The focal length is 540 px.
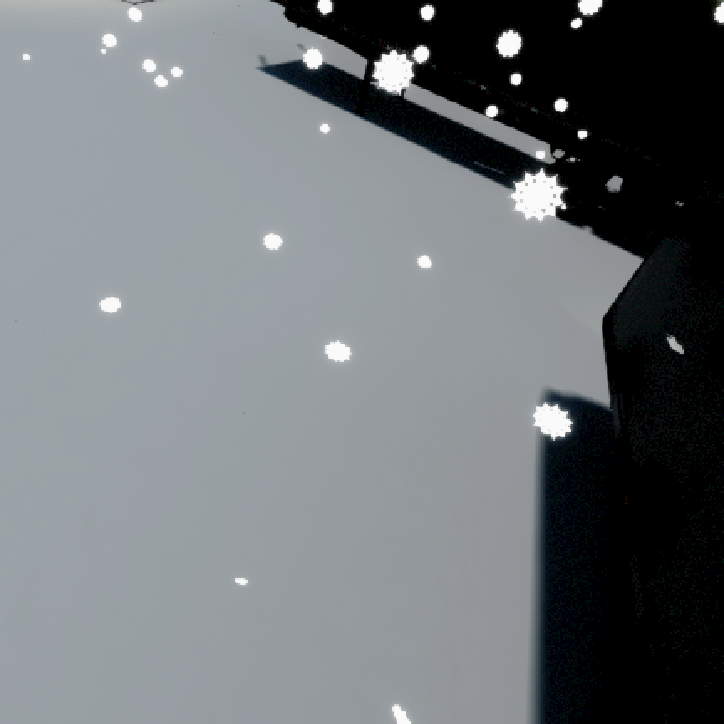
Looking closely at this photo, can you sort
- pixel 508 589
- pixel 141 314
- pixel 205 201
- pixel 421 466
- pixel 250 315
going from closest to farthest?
pixel 508 589, pixel 421 466, pixel 141 314, pixel 250 315, pixel 205 201

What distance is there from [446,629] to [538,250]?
243 inches

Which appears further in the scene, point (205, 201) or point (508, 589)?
point (205, 201)

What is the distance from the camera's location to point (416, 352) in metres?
6.04

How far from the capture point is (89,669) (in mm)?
3358

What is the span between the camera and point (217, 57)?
439 inches

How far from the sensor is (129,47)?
10.4 meters

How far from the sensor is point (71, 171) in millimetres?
6889

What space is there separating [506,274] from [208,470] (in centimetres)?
518

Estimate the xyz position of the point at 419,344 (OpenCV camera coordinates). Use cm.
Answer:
(67, -23, 617)

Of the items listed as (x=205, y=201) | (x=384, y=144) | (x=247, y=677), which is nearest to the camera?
(x=247, y=677)

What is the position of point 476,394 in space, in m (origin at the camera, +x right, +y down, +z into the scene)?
(1.23, 0.33, 5.81)

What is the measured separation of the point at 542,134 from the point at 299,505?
8.30 meters

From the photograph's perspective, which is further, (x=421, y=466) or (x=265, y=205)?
(x=265, y=205)

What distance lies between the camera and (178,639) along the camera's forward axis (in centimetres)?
357

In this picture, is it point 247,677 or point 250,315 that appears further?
point 250,315

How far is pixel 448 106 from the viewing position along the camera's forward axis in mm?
12521

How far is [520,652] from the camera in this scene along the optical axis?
4063 mm

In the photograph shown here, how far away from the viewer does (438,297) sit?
6900mm

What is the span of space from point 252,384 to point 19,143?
5.20m

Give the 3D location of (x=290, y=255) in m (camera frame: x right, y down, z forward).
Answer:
(-0.91, -1.38, 6.76)

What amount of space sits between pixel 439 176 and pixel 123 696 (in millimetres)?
8691

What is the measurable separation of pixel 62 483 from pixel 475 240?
6.38m
